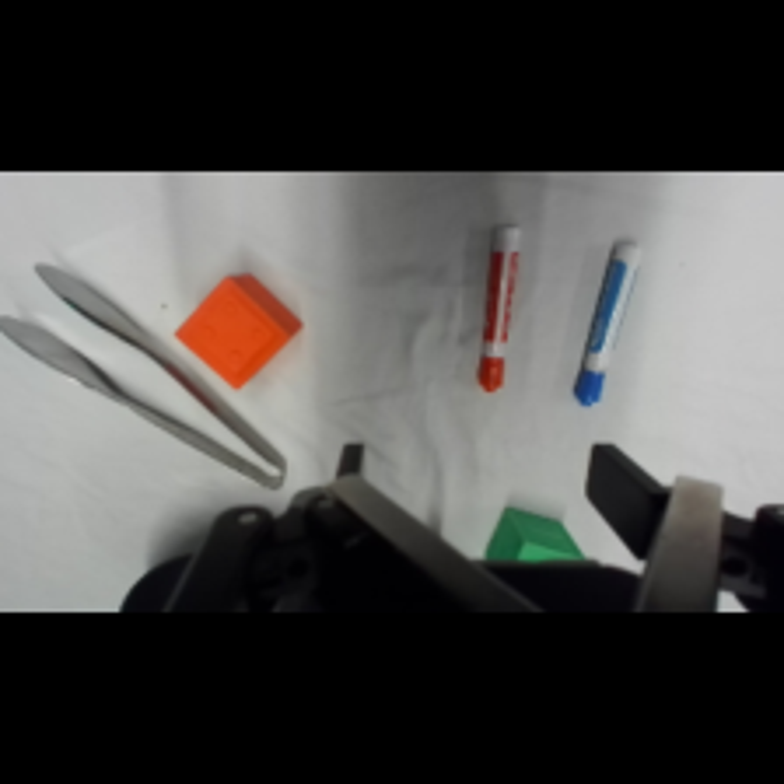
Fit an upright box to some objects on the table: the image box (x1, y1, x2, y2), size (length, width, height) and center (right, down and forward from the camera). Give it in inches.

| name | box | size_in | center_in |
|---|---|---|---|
| orange cube | [175, 276, 301, 388] | [2.5, 2.2, 2.0] | [-4.2, -1.9, 12.5] |

